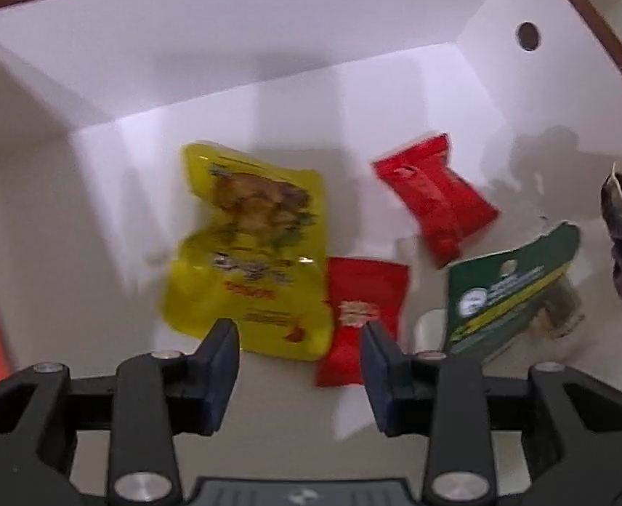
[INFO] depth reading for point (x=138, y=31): 217 millimetres.
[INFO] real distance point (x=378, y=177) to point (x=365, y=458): 157 millimetres.
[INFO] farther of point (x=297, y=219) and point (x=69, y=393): Point (x=297, y=219).
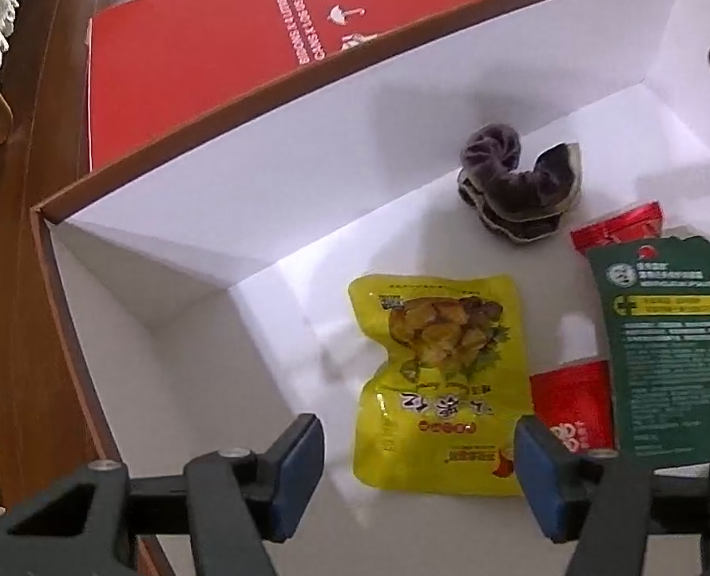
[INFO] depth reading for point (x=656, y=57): 308 millimetres.
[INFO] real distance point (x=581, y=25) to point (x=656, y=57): 93 millimetres.
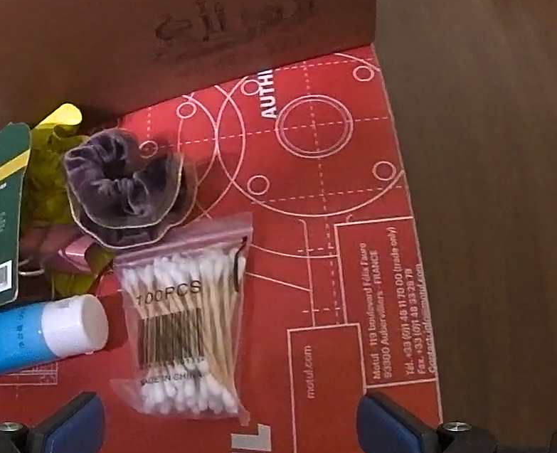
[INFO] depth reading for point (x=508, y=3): 1201 millimetres.
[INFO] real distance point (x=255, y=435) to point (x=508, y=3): 1333 millimetres.
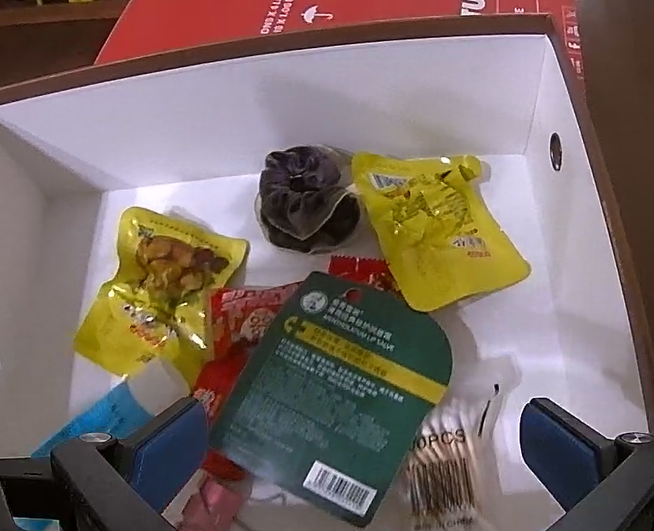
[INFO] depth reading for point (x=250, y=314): 312 millimetres.
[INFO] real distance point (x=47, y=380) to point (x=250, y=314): 139 millimetres.
